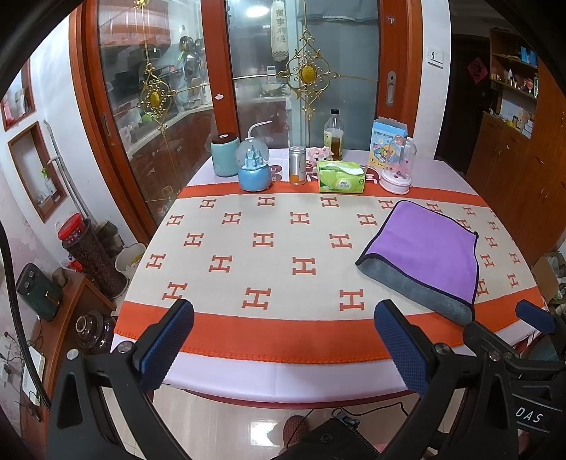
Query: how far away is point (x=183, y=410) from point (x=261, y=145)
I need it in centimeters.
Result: 122 cm
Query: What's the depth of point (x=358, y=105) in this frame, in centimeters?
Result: 77 cm
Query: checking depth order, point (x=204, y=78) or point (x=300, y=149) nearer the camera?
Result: point (x=300, y=149)
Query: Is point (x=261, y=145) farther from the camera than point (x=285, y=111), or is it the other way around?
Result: point (x=285, y=111)
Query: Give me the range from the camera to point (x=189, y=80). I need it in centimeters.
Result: 71 cm
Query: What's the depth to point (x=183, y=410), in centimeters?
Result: 76 cm
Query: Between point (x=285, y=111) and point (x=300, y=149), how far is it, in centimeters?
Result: 36 cm
